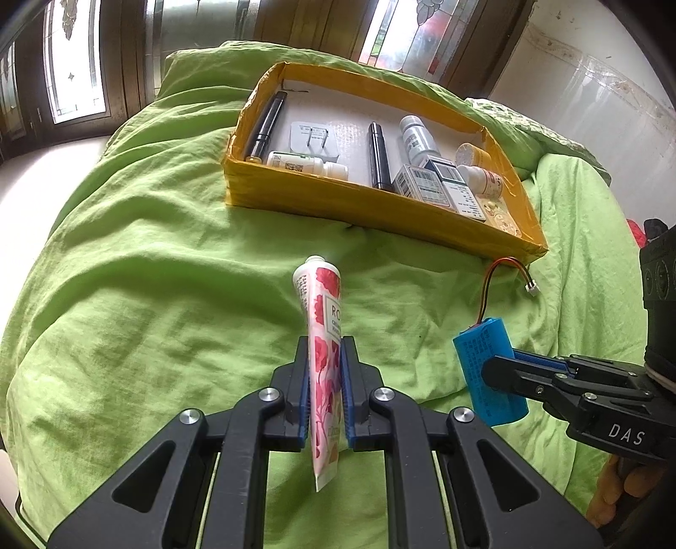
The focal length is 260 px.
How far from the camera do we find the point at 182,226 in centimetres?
14.4

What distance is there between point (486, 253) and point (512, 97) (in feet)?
3.629

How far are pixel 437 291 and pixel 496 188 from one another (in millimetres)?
162

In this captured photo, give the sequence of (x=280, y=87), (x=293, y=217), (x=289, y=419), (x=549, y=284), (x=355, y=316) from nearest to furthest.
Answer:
(x=289, y=419) → (x=355, y=316) → (x=293, y=217) → (x=549, y=284) → (x=280, y=87)

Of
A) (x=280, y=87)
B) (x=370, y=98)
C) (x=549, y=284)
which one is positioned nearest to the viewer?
(x=549, y=284)

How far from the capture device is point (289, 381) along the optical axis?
0.087m

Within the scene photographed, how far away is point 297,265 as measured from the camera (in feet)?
0.496

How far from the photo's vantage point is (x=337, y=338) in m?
0.104

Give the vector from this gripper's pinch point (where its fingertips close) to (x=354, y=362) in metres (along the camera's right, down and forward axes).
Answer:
(0.011, -0.003, -0.035)

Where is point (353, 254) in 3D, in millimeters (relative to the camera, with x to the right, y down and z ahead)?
(19, -16, 176)

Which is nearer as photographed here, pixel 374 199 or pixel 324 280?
pixel 324 280

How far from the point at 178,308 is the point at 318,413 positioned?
8.9 centimetres

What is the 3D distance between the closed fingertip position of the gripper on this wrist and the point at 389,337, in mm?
43

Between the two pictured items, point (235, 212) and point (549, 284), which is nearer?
point (235, 212)

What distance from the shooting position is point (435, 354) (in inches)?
6.31

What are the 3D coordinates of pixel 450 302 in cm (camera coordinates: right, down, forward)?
(9.5, 1.9, 18.3)

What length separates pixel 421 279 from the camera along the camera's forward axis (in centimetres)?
17.4

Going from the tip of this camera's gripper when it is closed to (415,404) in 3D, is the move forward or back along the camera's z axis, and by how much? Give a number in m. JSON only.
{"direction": "back", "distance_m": 0.059}

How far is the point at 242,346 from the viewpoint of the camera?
0.414 ft

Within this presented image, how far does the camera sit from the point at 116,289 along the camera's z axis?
10.8cm

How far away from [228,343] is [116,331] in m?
0.063

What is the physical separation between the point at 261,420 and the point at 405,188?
0.605 ft

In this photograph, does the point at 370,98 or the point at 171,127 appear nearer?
the point at 171,127

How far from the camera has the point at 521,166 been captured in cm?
32.8

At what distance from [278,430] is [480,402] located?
0.125 meters

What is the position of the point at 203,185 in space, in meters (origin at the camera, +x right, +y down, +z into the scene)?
(-0.090, -0.068, 0.168)

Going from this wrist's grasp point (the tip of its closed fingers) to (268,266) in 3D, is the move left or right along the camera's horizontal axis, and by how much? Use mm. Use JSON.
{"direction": "left", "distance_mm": 32}
